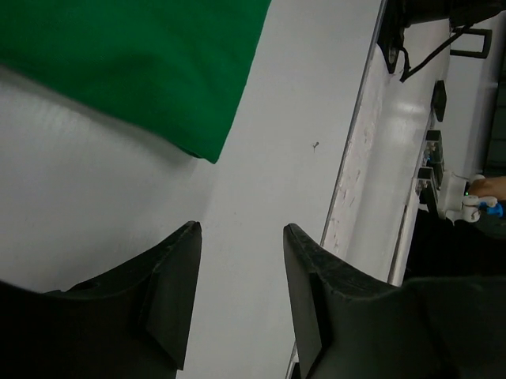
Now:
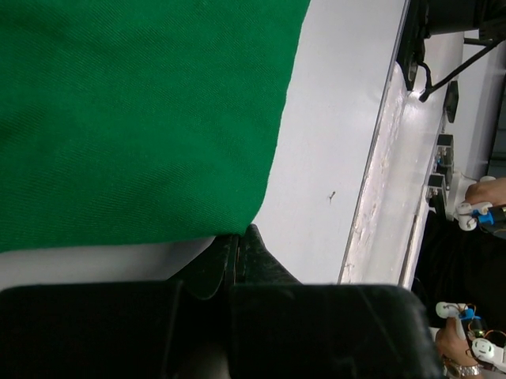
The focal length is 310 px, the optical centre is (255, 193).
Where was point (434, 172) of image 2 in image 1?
[423, 166]
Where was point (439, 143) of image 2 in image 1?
[427, 138]
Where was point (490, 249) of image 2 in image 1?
[481, 245]
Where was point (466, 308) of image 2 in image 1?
hidden
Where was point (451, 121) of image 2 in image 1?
[440, 120]
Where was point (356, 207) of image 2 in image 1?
[341, 165]
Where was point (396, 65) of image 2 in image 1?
[377, 47]
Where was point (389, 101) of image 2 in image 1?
[371, 78]
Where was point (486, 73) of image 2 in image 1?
[479, 85]
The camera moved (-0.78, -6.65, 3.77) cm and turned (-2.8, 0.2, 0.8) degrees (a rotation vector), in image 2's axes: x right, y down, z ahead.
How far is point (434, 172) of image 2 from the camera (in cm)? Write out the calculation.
Match in image 1: (423, 166)
Lens distortion: small
With the camera's turn undone = (423, 166) rotated by (2.8, -0.2, -0.8) degrees = (422, 148)
Disparity in y = 148 - 172 = -24 px
Pixels from centre = 148 - 193 = -45 px
Depth = (focal length * move down - pixels from centre * move ahead) / disparity = (310 * (-6.65) - (-45) * 3.77) / (-24) = (-2061.5 - (-169.65)) / (-24) = -1891.85 / (-24) = 78.8 cm
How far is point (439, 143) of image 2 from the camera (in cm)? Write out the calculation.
Match in image 1: (427, 138)
Lens distortion: small
With the camera's turn undone = (427, 138) rotated by (2.8, -0.2, -0.8) degrees = (426, 120)
Disparity in y = 120 - 143 = -23 px
Pixels from centre = 120 - 193 = -73 px
Depth = (focal length * move down - pixels from centre * move ahead) / disparity = (310 * (-6.65) - (-73) * 3.77) / (-23) = (-2061.5 - (-275.21)) / (-23) = -1786.29 / (-23) = 77.7 cm
